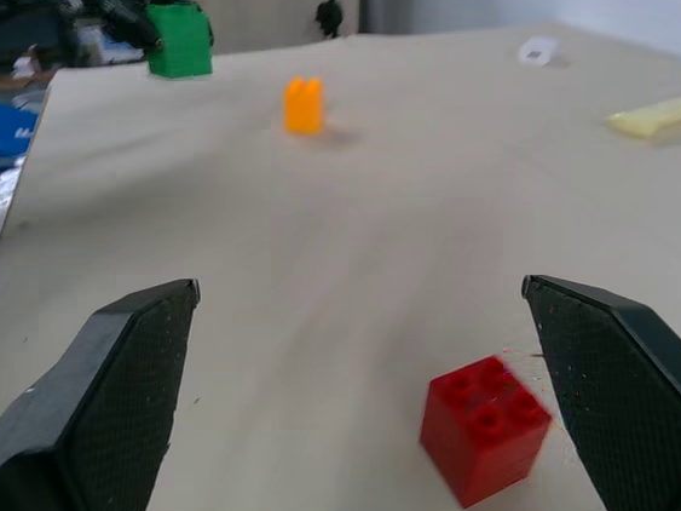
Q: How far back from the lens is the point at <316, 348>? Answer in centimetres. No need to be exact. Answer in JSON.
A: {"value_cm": 23}
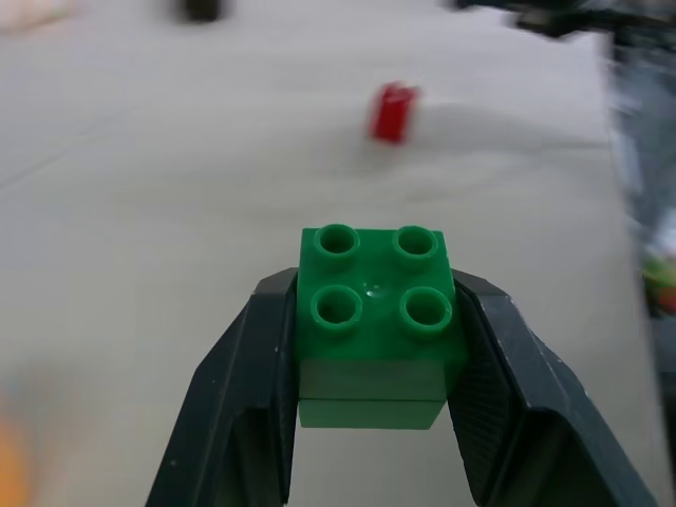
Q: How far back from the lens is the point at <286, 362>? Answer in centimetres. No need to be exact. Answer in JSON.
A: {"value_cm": 7}
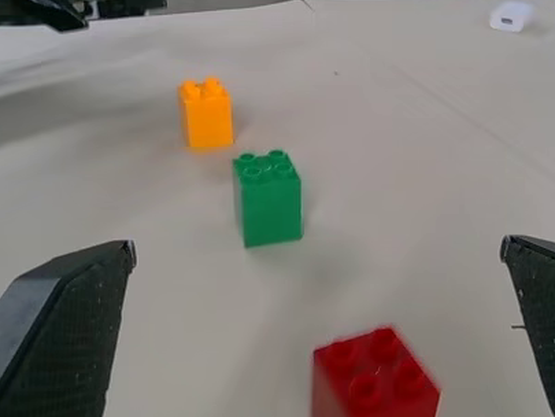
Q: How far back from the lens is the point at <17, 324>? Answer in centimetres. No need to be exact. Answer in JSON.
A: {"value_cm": 7}
